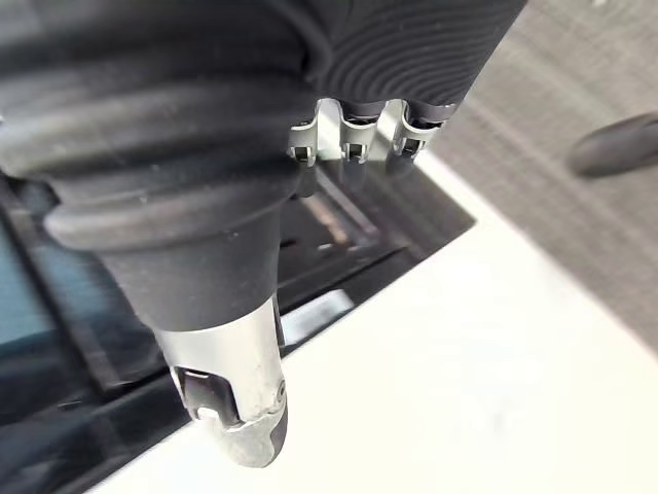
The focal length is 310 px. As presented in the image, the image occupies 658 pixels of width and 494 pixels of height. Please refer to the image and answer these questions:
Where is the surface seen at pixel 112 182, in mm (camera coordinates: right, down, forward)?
(-32, -12, 47)

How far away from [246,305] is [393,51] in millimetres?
64

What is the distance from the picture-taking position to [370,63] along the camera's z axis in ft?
0.229

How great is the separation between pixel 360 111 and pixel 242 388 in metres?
0.118

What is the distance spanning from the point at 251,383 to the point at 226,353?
11 mm

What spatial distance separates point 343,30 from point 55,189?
0.060 meters

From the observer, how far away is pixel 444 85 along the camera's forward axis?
0.249 feet

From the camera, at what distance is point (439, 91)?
0.078 metres

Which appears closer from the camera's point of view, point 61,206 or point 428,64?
point 61,206

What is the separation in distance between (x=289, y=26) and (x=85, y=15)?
27mm

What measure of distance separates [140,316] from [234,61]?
0.049 m

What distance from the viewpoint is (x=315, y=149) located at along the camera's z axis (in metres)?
0.135

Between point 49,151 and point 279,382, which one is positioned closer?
point 49,151

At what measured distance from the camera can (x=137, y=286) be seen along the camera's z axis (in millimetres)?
55

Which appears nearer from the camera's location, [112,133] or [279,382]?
[112,133]

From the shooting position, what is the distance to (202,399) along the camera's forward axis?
0.225 ft

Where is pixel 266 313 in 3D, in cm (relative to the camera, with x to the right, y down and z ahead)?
(-1.2, 1.2, 6.8)

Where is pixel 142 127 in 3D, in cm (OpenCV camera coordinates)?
(-2.6, -1.9, 4.5)

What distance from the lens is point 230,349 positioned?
62mm

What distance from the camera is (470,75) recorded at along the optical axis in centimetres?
7.3

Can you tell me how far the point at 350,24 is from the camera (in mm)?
61
